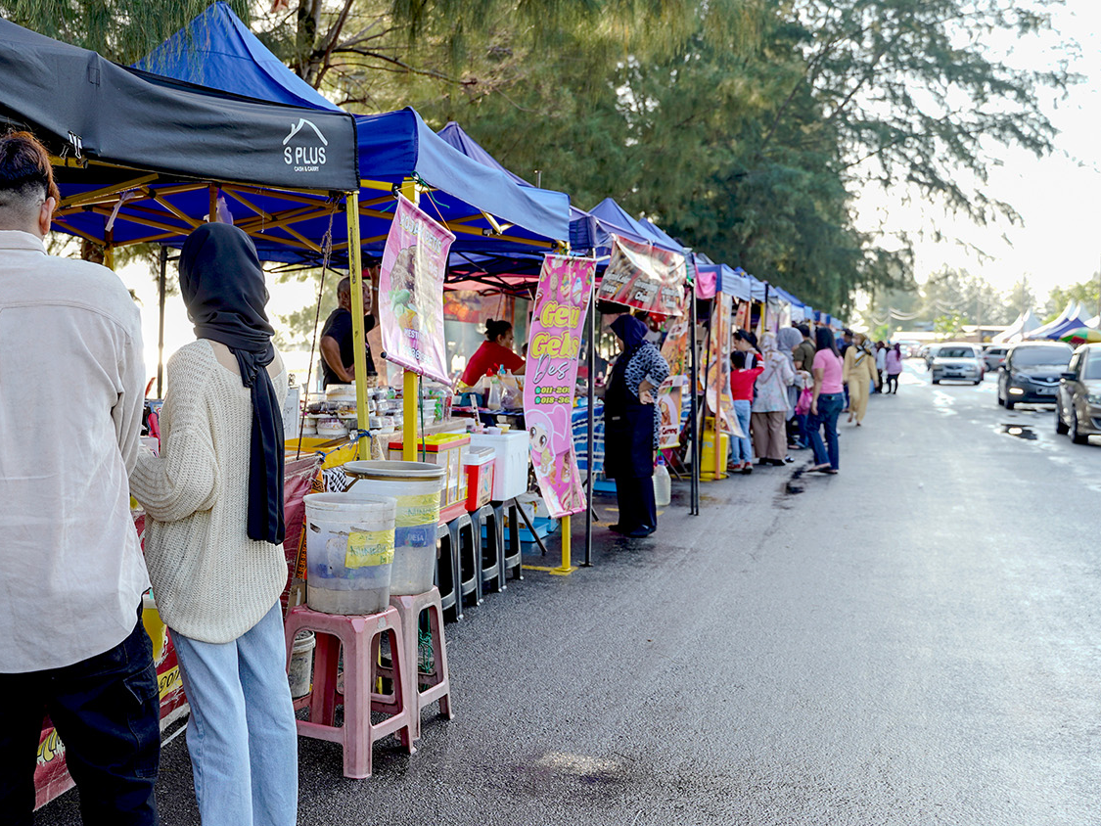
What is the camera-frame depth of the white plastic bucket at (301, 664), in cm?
442.2
